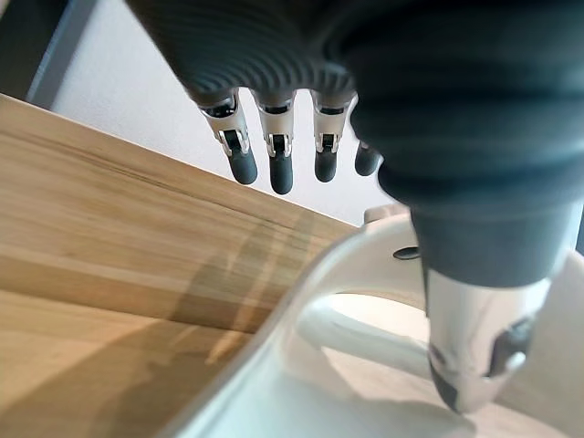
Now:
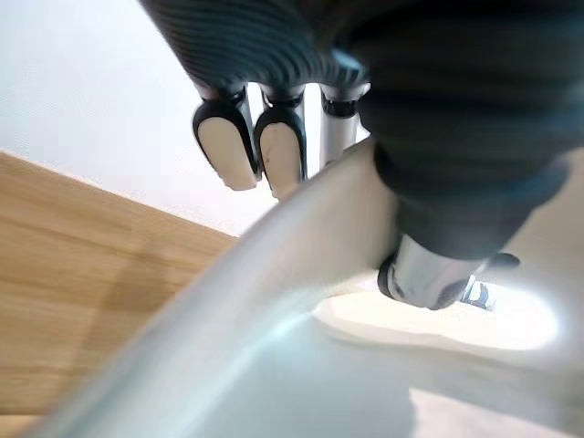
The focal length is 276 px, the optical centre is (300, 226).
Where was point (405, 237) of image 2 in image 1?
moved
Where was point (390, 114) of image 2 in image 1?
on the gripper
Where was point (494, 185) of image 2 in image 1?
on the gripper
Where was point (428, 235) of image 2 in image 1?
on the gripper
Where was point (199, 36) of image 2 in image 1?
on the gripper
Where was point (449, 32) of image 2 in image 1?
on the gripper
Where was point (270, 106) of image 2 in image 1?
on the gripper
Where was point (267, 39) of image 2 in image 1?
on the gripper
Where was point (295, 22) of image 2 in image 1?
on the gripper
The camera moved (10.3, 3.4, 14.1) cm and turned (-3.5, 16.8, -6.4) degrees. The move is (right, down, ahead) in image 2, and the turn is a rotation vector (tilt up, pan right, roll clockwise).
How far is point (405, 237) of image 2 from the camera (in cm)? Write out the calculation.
Same point in image 1: it moved, so can't triangulate
Depth: about 6.6 cm
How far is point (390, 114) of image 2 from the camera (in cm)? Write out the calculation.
Same point in image 1: it moves with the camera, so can't triangulate
Depth: about 5.9 cm
